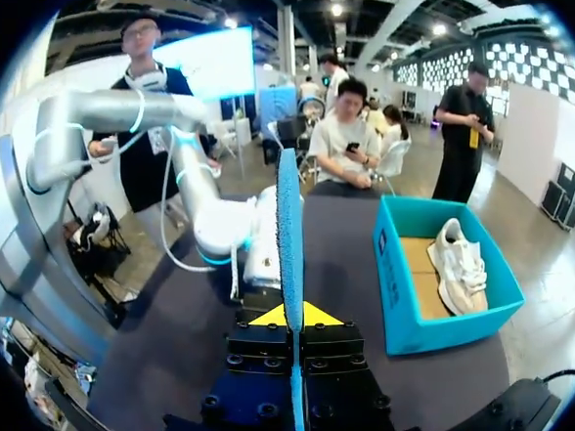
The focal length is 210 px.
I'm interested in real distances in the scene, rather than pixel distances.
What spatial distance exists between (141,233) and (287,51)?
5.811 m

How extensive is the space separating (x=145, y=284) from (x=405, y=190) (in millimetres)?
2957

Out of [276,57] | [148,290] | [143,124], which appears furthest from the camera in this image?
[276,57]

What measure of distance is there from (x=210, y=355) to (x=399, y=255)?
16.60 inches

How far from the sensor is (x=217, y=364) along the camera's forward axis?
12.15 inches

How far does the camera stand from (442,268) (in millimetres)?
398

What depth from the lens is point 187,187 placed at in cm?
44.1

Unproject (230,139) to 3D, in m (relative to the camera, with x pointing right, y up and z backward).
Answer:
(-1.231, 1.640, -4.090)

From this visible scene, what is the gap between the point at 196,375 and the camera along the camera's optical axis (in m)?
0.282

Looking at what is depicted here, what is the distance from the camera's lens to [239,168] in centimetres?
345.3

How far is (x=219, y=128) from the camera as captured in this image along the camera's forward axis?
4.014 meters

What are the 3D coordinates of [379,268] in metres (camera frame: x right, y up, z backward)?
(0.228, -0.129, -0.461)

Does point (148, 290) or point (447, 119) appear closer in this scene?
point (148, 290)

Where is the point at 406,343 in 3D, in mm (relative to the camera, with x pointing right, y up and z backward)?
(198, -214, -254)

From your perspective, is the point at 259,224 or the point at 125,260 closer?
the point at 259,224

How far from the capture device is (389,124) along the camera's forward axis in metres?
1.715

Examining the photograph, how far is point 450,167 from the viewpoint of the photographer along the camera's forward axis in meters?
1.141

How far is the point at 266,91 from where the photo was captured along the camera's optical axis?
2.697 m

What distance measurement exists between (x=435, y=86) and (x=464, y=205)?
6.962m

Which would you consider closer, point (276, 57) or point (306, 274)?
point (306, 274)

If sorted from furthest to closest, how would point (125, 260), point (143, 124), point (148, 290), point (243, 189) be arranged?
1. point (243, 189)
2. point (125, 260)
3. point (148, 290)
4. point (143, 124)

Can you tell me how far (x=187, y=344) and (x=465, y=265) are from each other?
2.094 ft

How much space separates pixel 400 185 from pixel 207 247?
293.6 centimetres
